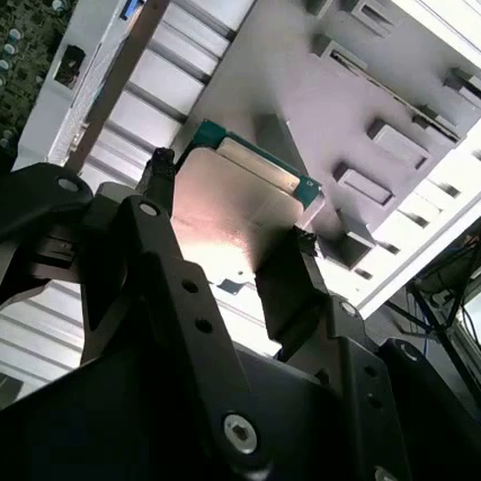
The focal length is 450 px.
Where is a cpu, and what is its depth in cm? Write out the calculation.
Pixel: (246, 219)
Edge pixels: (174, 177), (277, 239)
Apparent span = sqrt((277 - 174)**2 + (239 - 177)**2) = 120 px
Physical span ~ 4.0 cm
Distance from the camera = focal length * physical span / apparent span = 450 * 4.0 / 120 = 15.0 cm
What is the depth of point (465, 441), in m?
0.089
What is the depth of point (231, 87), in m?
0.376
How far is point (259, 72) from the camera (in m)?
0.369
